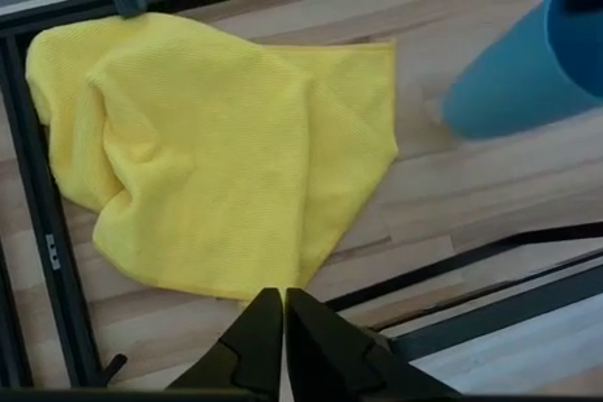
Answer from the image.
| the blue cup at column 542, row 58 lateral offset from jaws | Right: 160 mm. |
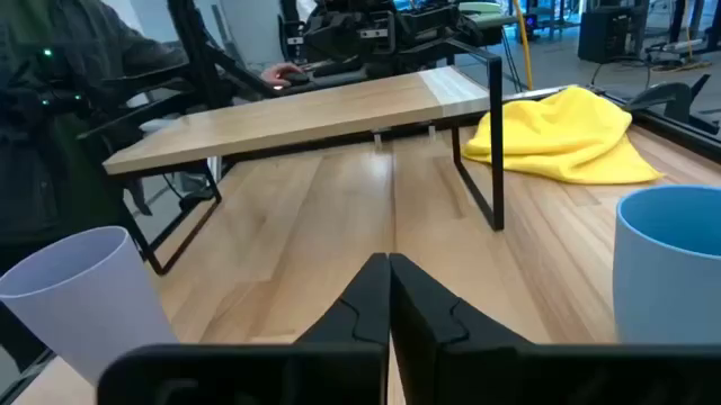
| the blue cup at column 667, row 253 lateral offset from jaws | Right: 149 mm. |
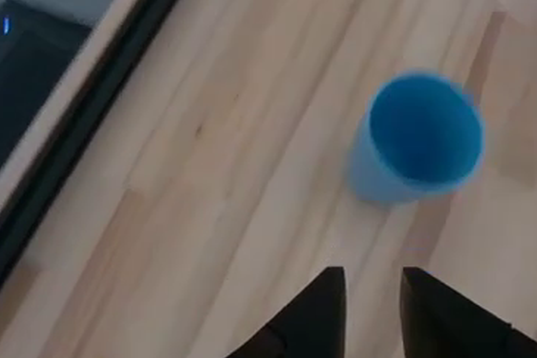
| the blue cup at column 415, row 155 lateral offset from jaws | Right: 52 mm. |
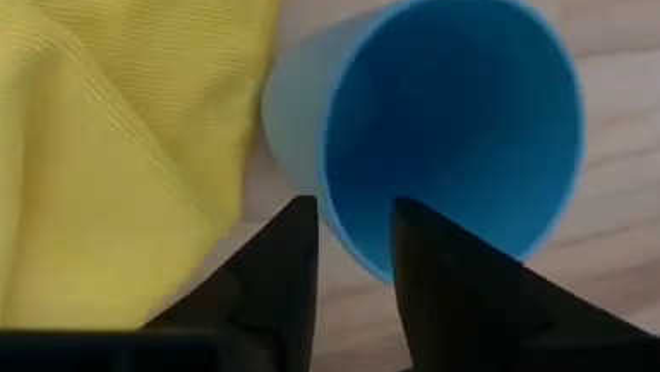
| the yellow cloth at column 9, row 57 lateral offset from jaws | Left: 104 mm. |
